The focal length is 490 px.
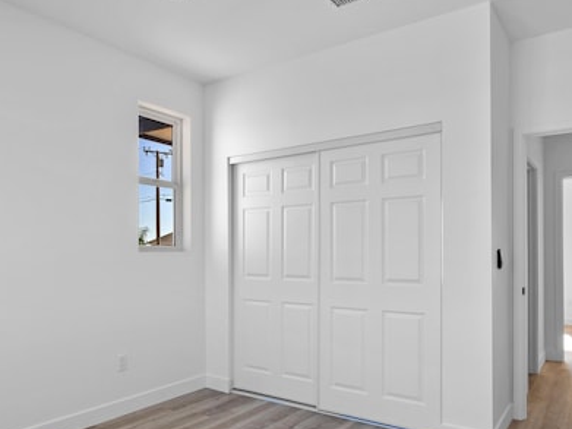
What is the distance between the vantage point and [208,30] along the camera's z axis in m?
3.60

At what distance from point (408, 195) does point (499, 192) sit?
0.58 metres

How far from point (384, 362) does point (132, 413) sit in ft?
6.48

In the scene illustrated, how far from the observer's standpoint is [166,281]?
4156 mm

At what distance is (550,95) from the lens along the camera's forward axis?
377cm

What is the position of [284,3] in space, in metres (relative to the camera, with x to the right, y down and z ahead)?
(-0.02, -1.34, 3.27)

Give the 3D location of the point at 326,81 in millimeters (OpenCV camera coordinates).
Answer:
(310, -1037, 4004)

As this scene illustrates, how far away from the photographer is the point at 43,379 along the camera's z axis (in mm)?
3128

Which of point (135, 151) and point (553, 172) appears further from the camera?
point (553, 172)

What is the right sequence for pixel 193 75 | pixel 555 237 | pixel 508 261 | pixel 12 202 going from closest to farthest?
pixel 12 202 < pixel 508 261 < pixel 193 75 < pixel 555 237

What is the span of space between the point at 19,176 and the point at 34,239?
1.37 feet

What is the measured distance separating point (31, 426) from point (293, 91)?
3163 mm

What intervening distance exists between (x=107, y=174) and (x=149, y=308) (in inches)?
44.9

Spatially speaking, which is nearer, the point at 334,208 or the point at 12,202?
the point at 12,202

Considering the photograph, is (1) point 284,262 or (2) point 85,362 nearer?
(2) point 85,362

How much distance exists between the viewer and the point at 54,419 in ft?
10.4

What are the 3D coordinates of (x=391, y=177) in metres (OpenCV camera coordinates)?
(0.75, -0.26, 3.70)

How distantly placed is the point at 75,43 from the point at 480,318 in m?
3.35

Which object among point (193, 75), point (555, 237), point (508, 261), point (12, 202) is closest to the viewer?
point (12, 202)

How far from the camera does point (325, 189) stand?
4.00m

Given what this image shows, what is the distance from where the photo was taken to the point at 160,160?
170 inches

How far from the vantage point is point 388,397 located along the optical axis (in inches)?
141

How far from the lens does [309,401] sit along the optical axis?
3.96m
